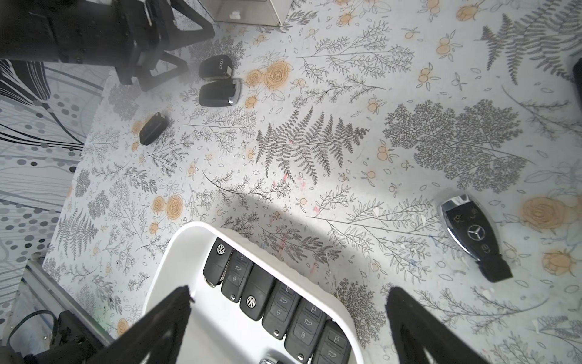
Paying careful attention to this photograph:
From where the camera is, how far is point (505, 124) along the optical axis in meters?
0.203

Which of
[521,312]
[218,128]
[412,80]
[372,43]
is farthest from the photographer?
[218,128]

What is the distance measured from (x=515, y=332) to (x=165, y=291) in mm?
369

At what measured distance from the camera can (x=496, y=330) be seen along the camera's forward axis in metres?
0.181

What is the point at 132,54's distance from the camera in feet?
0.766

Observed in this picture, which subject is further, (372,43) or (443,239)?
(372,43)

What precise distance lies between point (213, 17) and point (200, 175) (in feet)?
0.902

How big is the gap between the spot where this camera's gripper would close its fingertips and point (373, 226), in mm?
168

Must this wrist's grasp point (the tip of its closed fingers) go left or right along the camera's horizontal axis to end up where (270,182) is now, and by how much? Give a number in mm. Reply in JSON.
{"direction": "left", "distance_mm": 26}

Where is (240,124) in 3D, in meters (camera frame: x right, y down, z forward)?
(-0.076, -0.086, 0.327)

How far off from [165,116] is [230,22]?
0.674 feet

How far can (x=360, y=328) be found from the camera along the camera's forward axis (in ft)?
0.722

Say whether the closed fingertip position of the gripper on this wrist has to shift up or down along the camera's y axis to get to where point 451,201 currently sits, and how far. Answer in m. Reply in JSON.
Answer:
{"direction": "up", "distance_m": 0.033}

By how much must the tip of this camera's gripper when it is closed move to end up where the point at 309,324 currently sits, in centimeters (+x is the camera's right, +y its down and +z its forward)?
(2.3, 9.3, 12.7)

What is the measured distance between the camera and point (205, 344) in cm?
27.2

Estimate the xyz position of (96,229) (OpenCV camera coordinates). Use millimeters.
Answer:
(-396, 91, 421)

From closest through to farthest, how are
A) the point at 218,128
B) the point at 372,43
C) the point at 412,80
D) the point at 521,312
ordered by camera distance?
the point at 521,312 → the point at 412,80 → the point at 372,43 → the point at 218,128

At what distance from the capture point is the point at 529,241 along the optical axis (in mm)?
183

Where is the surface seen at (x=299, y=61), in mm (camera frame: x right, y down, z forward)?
(17, -169, 305)

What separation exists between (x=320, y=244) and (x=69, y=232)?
57.1 centimetres

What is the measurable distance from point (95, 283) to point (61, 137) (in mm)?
358

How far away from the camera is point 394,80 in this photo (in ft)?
0.819

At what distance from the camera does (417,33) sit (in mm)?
248

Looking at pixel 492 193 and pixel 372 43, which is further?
pixel 372 43

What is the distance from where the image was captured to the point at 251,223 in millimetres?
291

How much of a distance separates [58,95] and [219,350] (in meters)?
0.643
